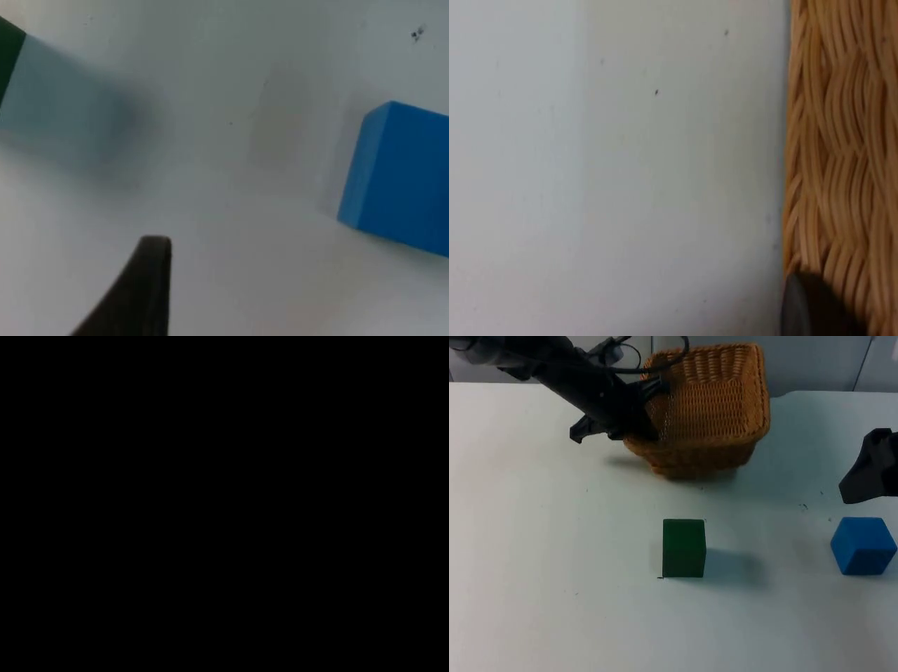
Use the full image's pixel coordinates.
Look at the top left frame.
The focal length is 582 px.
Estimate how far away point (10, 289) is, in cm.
27.9
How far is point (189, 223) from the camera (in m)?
0.28
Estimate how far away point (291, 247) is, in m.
0.27
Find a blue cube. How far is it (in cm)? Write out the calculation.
Pixel: (424, 181)
Edge pixels: (411, 246), (448, 116)
Span in pixels = sqrt((448 - 411)**2 + (246 - 116)**2) = 135 px
Physical span ~ 5.1 cm
Depth = focal length * physical span / span in pixels = 582 * 5.1 / 135 = 22.0 cm
